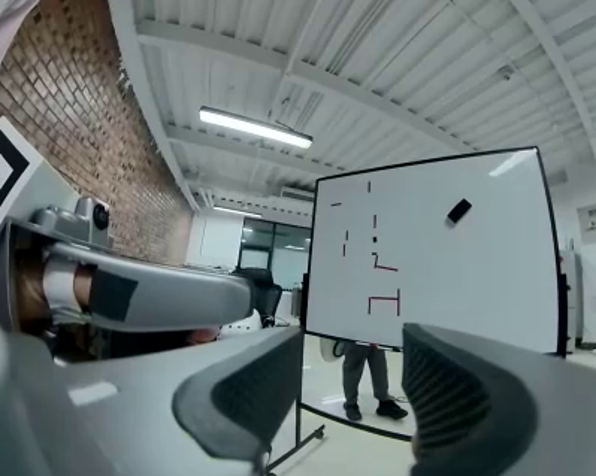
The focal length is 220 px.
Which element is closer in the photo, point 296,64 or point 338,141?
point 296,64

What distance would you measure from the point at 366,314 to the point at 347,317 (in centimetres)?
10.4

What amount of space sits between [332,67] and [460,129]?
1.73m

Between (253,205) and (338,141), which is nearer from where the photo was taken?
(338,141)

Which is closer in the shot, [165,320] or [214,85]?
[165,320]

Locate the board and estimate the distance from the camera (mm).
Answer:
[438,252], 836 mm

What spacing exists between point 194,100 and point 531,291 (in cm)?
341.0

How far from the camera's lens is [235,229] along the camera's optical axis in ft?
15.42

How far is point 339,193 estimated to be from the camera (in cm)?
122.4

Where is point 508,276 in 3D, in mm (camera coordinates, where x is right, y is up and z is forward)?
(805, -177, 636)

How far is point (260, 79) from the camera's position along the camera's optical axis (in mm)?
1998

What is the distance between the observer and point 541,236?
1.845 ft

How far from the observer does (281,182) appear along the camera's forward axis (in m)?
4.41

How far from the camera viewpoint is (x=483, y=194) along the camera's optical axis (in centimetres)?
73.7

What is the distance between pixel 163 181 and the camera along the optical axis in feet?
10.98

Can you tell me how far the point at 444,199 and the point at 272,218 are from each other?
4.01 metres

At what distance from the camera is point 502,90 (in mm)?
1313

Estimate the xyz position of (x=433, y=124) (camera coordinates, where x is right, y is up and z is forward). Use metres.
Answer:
(1.561, 1.346, 2.116)
